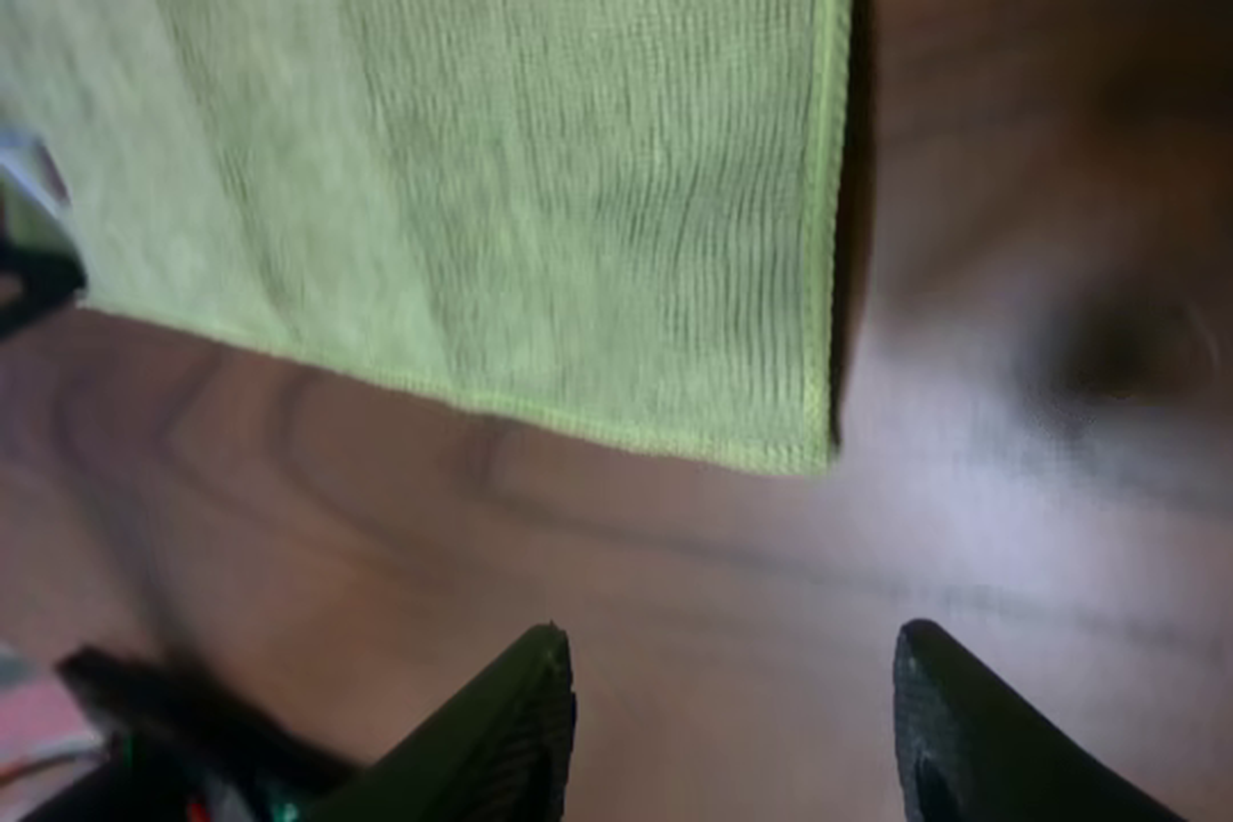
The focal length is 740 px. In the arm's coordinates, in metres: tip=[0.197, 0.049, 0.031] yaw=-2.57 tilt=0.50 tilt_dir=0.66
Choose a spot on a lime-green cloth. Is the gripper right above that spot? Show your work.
Lime-green cloth: at (480, 202)
Spot straight below the gripper: (854, 495)
Error right in the picture ≈ -0.083 m
Error up in the picture ≈ 0.044 m
Picture right, in the arm's axes = (cos(yaw), sin(yaw)) = (cos(-2.57), sin(-2.57)) = (-0.841, -0.541)
Picture up, in the arm's axes = (-sin(yaw), cos(yaw)) = (0.541, -0.841)
Move = error right × picture right + error up × picture up = -0.083 × (-0.841, -0.541) + 0.044 × (0.541, -0.841) = (0.094, 0.008) m
Goal = tip + move = (0.197, 0.049) + (0.094, 0.008) = (0.291, 0.057) m
Length of the move = √(0.094² + 0.008²) = 0.094 m
Lined up (within 0.02 m)? 0.094 ≥ 0.02, so no
